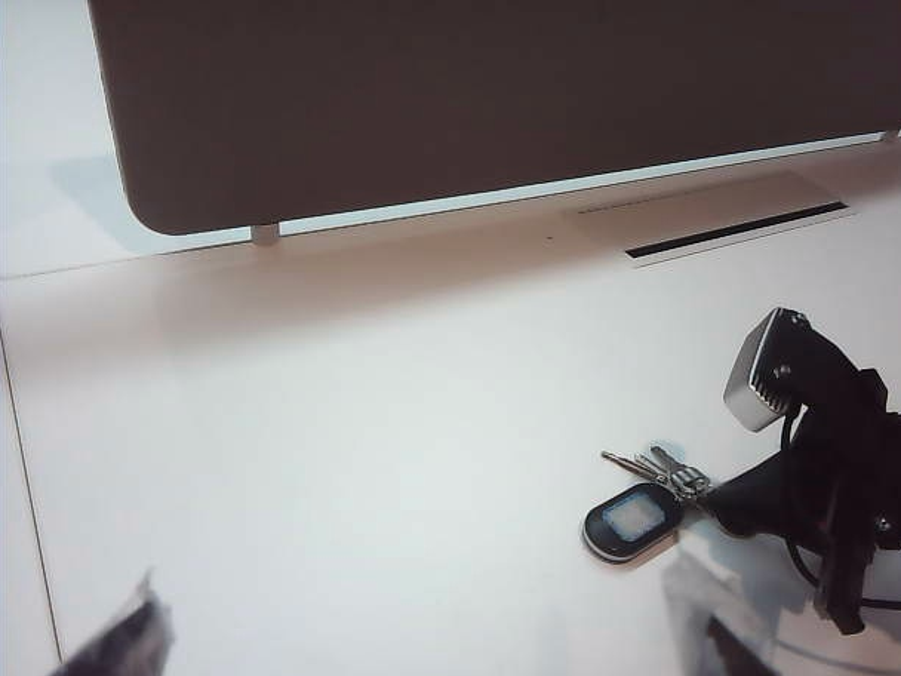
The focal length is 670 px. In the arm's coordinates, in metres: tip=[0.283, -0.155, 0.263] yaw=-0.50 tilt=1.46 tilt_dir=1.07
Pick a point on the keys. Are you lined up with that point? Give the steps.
Keys: at (649, 497)
Going straight down, the gripper lands: below the image
Gap right in the image ~ 0.131 m
Gap up in the image ~ 0.239 m
Image right, in the arm's axes = (cos(yaw), sin(yaw)) = (cos(-0.50), sin(-0.50)) = (0.878, -0.479)
Image up, in the arm's axes = (-sin(yaw), cos(yaw)) = (0.479, 0.878)
Move = gap right * image right + gap up * image up = 0.131 * (0.878, -0.479) + 0.239 * (0.479, 0.878) = (0.229, 0.147) m
Goal = tip + move = (0.283, -0.155) + (0.229, 0.147) = (0.512, -0.008) m
Length of the move = sqrt(0.229**2 + 0.147**2) = 0.272 m
Lined up (within 0.02 m)? 0.272 >= 0.02, so no
